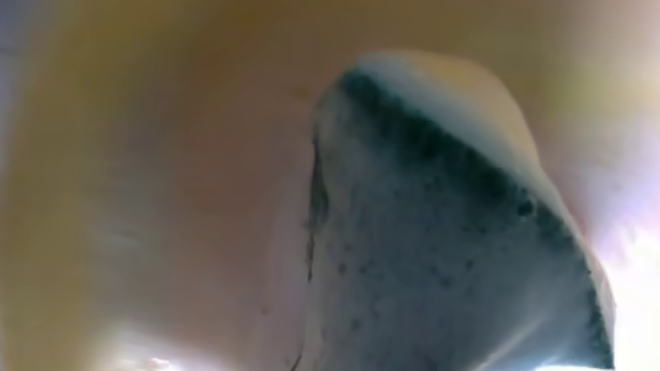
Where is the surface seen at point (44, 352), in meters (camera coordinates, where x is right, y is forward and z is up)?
(-0.063, 0.107, -0.037)

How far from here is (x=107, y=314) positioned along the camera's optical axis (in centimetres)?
10.6

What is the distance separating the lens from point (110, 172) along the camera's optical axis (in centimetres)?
10.0

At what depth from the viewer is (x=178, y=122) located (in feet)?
0.319

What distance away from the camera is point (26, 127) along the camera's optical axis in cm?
9.2

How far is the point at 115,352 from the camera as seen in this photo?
0.107 metres

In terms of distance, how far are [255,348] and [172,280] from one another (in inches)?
0.93

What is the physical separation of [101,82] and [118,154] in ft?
0.049

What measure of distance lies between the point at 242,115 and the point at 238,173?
0.039ft

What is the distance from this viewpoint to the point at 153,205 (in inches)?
4.03

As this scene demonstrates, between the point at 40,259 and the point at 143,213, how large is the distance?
0.023 m

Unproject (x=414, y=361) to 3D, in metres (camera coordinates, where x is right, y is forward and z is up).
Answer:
(0.013, 0.070, -0.027)

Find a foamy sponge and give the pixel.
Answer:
(445,255)

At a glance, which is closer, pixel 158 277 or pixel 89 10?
pixel 89 10

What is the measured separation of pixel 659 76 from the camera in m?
0.091

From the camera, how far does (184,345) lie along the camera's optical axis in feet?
0.350
